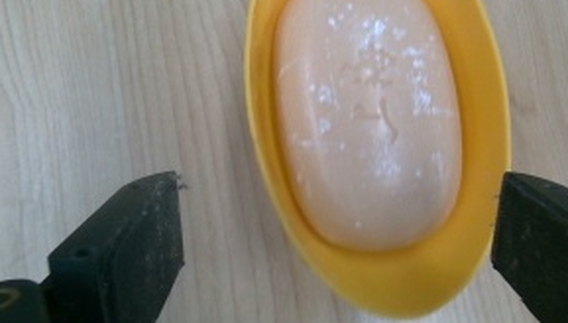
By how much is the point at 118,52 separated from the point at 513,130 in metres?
0.169

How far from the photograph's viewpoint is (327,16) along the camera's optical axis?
0.454 feet

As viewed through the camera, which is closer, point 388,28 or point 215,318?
point 388,28

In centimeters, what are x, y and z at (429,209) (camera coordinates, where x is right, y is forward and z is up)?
(4.5, 13.0, -1.5)

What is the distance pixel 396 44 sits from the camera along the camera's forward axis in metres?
0.134

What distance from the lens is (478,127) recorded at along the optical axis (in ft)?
0.431

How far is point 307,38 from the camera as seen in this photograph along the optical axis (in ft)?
0.451

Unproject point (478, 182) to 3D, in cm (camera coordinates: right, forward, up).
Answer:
(6.0, 12.9, -0.6)

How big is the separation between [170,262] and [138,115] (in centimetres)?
10.0

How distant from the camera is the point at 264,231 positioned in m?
0.170

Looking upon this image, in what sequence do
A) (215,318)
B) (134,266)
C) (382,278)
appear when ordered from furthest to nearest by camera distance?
(215,318) > (382,278) > (134,266)

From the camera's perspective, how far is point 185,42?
0.181 metres

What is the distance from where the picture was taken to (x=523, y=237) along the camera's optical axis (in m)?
0.084

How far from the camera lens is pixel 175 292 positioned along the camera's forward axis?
0.167m

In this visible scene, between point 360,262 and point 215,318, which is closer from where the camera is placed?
point 360,262

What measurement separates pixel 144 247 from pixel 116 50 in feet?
0.415

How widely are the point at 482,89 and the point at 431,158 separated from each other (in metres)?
0.027

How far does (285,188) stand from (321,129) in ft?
0.071

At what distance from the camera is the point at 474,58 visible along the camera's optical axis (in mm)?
131

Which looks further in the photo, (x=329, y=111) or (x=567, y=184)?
(x=567, y=184)

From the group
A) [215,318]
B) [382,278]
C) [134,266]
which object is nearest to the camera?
[134,266]

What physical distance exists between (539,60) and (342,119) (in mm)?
110

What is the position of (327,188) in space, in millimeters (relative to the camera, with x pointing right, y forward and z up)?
(13, 131, -8)
